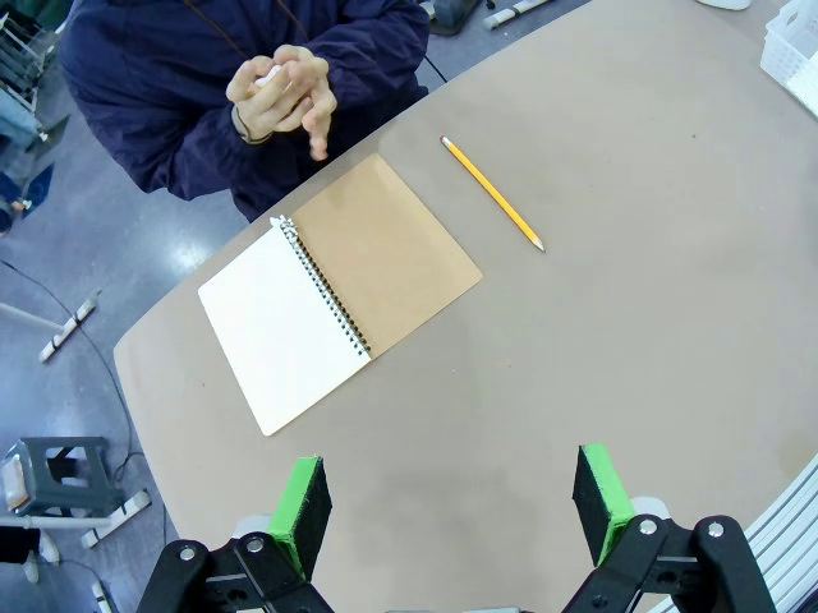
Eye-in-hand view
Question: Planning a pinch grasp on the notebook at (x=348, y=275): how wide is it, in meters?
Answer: 0.281 m

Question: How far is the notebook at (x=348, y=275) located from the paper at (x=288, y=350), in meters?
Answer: 0.103 m

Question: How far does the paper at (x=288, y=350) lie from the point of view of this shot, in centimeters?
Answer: 48.3 cm

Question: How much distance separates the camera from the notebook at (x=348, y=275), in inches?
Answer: 19.3 in

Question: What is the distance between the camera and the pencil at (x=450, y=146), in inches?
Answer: 19.5 in

